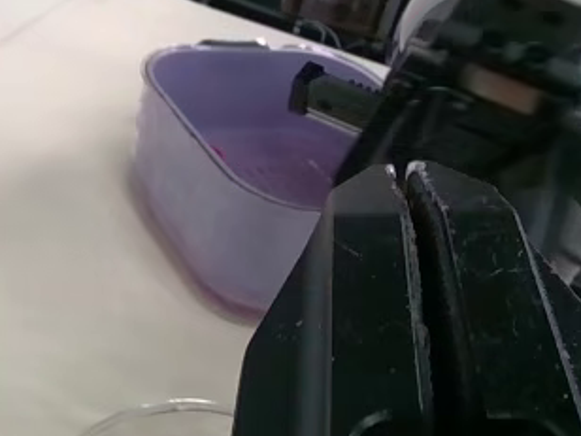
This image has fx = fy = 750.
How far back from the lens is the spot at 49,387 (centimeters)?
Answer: 30 centimeters
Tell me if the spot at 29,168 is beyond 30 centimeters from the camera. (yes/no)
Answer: Yes
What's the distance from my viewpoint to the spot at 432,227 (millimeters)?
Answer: 73 millimeters
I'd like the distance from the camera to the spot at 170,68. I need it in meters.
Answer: 0.40 meters
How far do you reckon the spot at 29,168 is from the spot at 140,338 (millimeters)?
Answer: 128 millimeters
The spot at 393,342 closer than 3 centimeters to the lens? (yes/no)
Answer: No
